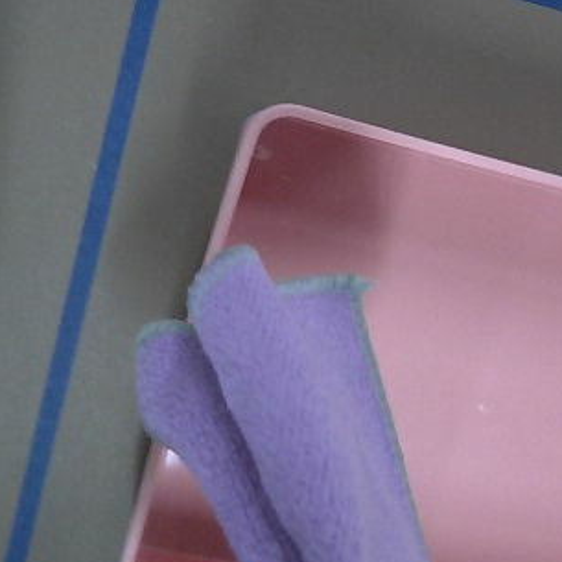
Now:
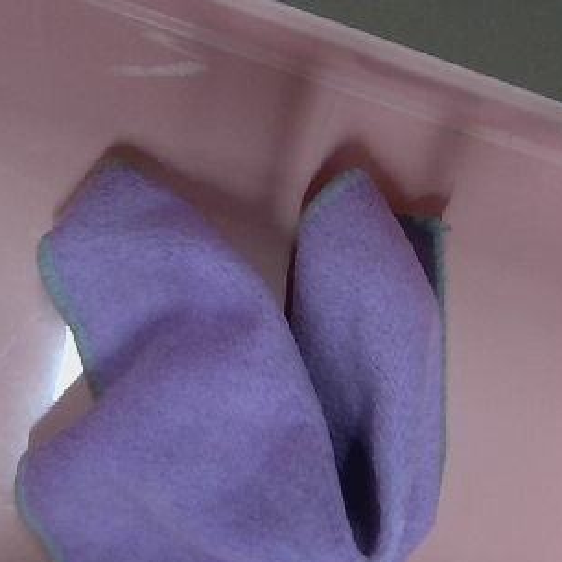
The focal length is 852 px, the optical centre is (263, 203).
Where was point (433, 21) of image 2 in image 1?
out of view
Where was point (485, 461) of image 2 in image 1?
out of view
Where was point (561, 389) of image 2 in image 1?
out of view
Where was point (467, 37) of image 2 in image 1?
out of view
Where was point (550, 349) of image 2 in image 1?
out of view
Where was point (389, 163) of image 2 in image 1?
[558, 238]
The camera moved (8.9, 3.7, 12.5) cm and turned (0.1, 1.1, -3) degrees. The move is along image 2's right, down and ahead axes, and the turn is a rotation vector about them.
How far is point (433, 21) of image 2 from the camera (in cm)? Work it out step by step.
Match in image 1: out of view, so can't triangulate
Depth by eye: about 27.8 cm
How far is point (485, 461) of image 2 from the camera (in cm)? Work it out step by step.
Match in image 1: out of view, so can't triangulate
Depth by eye: about 30.9 cm
